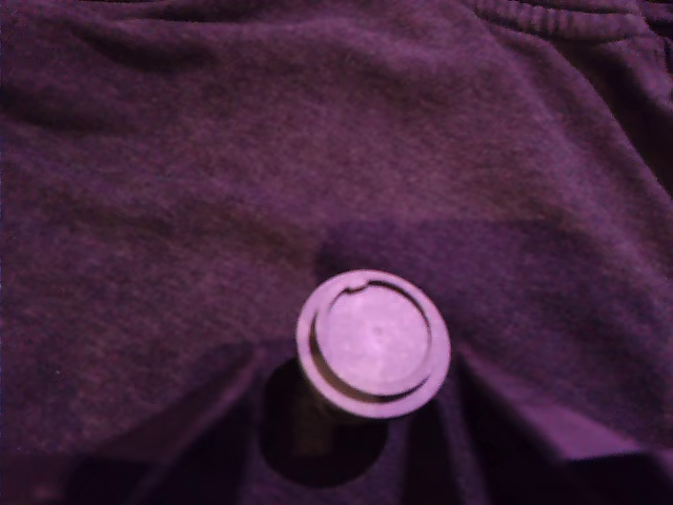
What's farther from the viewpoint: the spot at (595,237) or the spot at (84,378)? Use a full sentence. Comparing the spot at (595,237) with the spot at (84,378), the object at greater depth is the spot at (595,237).
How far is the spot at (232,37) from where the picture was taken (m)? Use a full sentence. The spot at (232,37) appears at a camera distance of 0.18 m.
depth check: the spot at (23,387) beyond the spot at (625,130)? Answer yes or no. no
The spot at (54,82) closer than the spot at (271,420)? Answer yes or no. no
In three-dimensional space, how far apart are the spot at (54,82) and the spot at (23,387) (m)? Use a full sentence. distance from the spot at (54,82) to the spot at (23,387) is roughly 0.11 m
